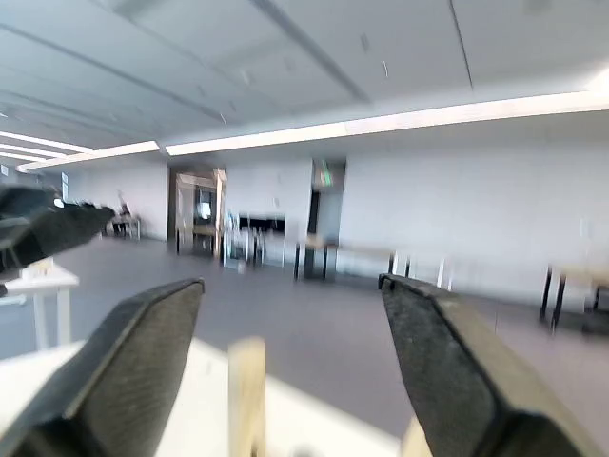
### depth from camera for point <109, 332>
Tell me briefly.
Looks like 63 mm.

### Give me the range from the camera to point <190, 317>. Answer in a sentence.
That's 90 mm.

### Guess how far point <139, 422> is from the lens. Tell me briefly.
Depth: 64 mm.

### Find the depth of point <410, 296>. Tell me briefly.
78 mm or so.

